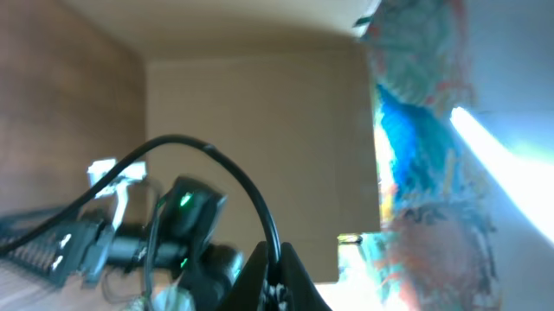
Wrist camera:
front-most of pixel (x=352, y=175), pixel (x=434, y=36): Pixel (x=352, y=175)
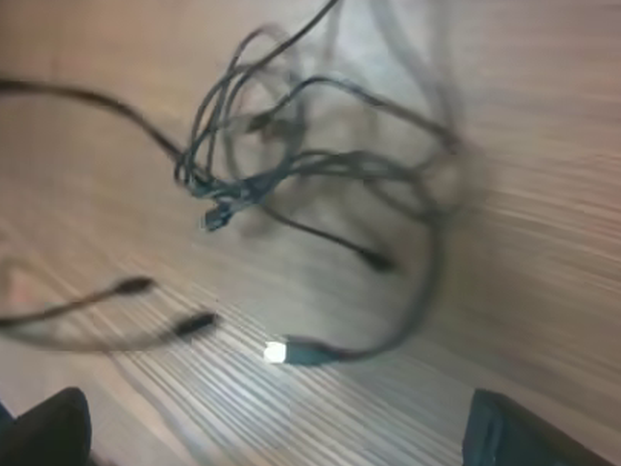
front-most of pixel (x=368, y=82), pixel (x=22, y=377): Pixel (x=368, y=82)
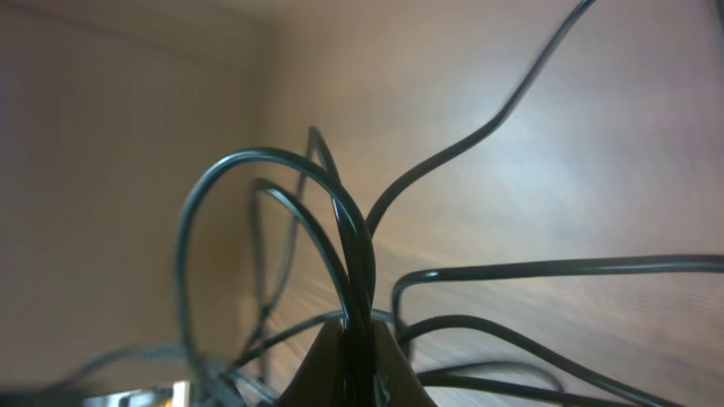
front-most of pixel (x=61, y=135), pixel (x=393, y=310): Pixel (x=393, y=310)
